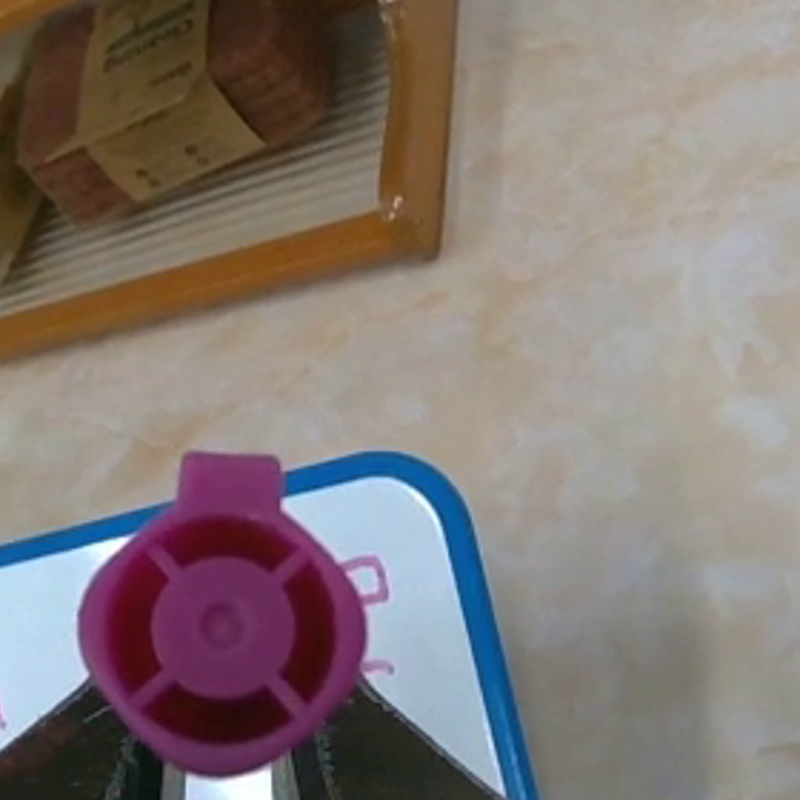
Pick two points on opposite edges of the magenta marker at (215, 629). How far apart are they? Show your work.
Actual size ≈ 1.7 cm
Edges: (126, 719), (310, 535)
Size in the image = sqrt((310 - 126)^2 + (719 - 535)^2) = 260 px
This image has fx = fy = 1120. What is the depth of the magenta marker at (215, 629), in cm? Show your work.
Distance from the camera = focal length * actual size / size in the image = 1120 * 1.7 / 260 = 7.3 cm
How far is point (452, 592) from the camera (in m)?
0.246
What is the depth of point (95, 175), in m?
0.543
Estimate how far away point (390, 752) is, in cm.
9.2
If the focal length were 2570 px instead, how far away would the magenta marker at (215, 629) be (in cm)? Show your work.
Distance from the camera = focal length * actual size / size in the image = 2570 * 1.7 / 260 = 16.8 cm
